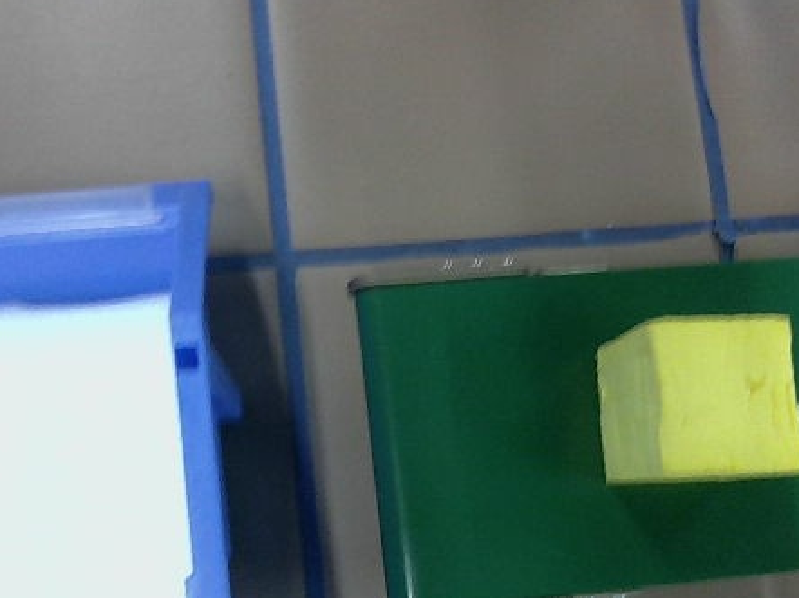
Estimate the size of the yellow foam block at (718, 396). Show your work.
Real size ≈ 7.7 cm
Opposite edges: (601, 404), (794, 392)
Apparent size = √((794 - 601)² + (404 - 392)²) = 193 px
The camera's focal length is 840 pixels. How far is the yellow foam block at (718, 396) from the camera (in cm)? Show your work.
Distance = focal length × real size / apparent size = 840 × 7.7 / 193 = 33.5 cm
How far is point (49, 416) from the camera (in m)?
0.398
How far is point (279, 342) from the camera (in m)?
0.442
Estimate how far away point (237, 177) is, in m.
0.449
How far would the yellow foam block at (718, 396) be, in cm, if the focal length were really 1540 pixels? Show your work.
Distance = focal length × real size / apparent size = 1540 × 7.7 / 193 = 61.4 cm
